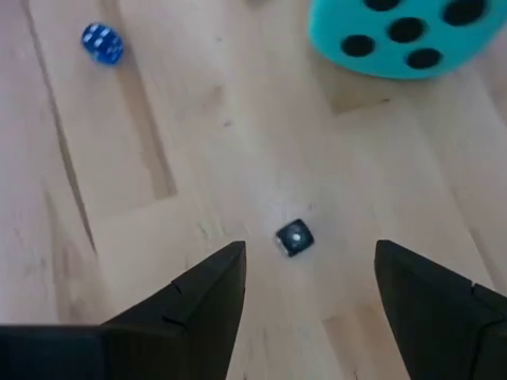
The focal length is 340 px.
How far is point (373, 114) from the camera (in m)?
0.186
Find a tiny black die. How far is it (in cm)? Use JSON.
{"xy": [296, 238], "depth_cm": 16.0}
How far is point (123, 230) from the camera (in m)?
0.164
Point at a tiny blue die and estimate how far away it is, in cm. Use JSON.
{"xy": [101, 43], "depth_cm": 17.0}
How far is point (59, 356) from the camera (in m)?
0.035
